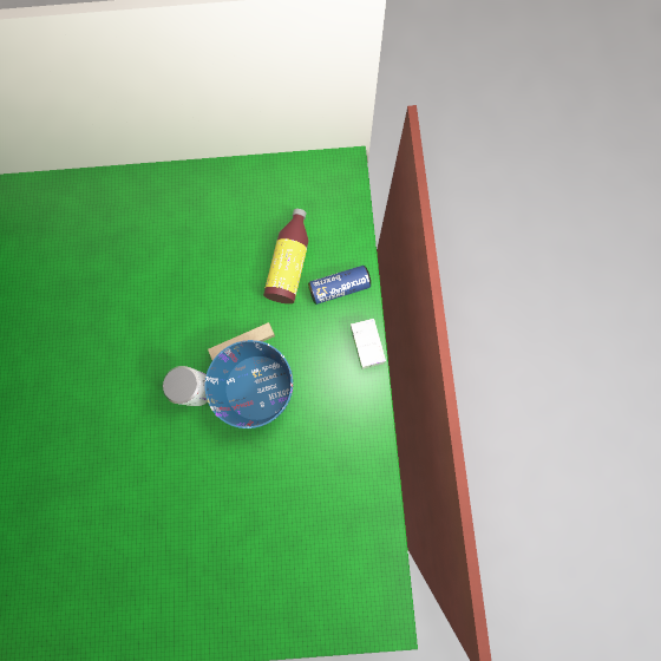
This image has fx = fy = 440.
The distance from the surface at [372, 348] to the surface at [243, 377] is 0.287 metres.
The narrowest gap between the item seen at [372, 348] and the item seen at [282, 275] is 0.134 metres.
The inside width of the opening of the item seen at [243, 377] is 0.166 metres.
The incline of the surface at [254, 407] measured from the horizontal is 0 deg.
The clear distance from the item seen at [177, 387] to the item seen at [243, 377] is 0.009 metres.
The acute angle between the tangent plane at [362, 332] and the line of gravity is 90 deg.
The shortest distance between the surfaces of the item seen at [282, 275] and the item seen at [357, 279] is 0.020 metres.
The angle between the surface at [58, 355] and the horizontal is 0 deg.
